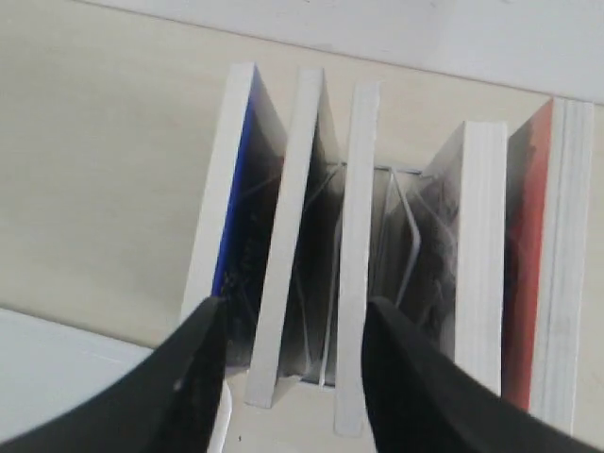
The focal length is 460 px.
Tell me the sideways offset of the blue book at pixel (234, 193) relative to the end effector. Answer in cm. left by 2.8 cm
If the end effector travels 15 cm straight along where it's pointed, does it stop short of the blue book at pixel (234, 193)? (yes/no) no
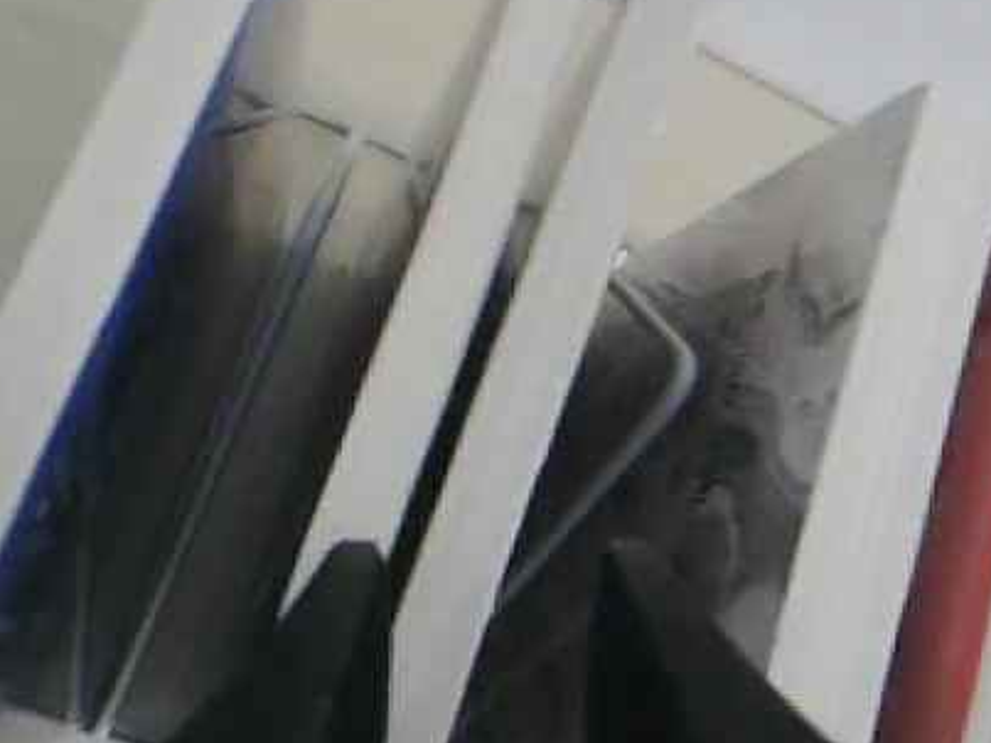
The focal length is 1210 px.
Tell me the sideways offset of the blue book at pixel (38, 508) relative to the end effector. Answer in cm. left by 5.9 cm
If the end effector travels 8 cm straight along where it's pointed, does it stop short of the blue book at pixel (38, 508)? (yes/no) no
